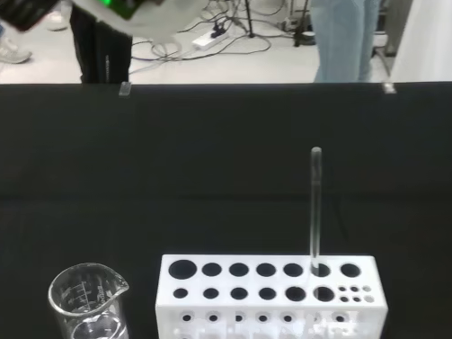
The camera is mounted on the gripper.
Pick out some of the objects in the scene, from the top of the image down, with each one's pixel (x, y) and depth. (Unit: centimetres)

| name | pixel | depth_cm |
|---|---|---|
| white power strip | [206, 41] | 289.1 |
| glass stirring rod | [316, 172] | 48.1 |

